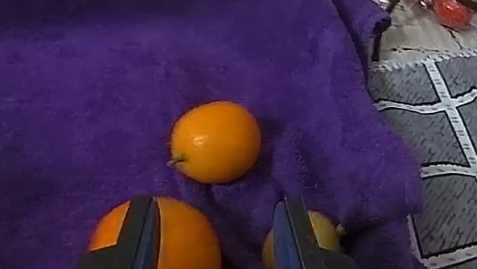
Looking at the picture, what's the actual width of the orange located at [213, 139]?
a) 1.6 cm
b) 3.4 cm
b
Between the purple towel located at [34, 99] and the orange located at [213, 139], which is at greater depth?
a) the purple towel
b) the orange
a
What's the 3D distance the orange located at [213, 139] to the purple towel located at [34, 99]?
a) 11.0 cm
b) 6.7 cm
a
